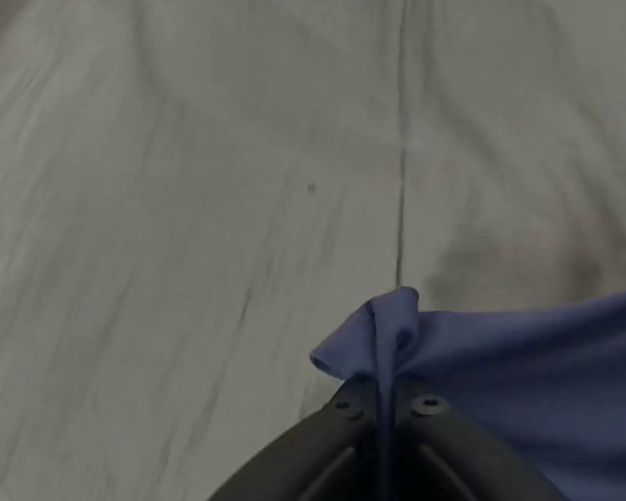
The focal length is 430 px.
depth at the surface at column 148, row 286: 0.176 m
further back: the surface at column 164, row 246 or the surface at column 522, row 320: the surface at column 164, row 246
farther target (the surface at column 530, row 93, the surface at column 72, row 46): the surface at column 72, row 46
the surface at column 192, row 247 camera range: 0.179 m
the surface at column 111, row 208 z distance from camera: 0.195 m
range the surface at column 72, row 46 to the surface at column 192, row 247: 0.210 m
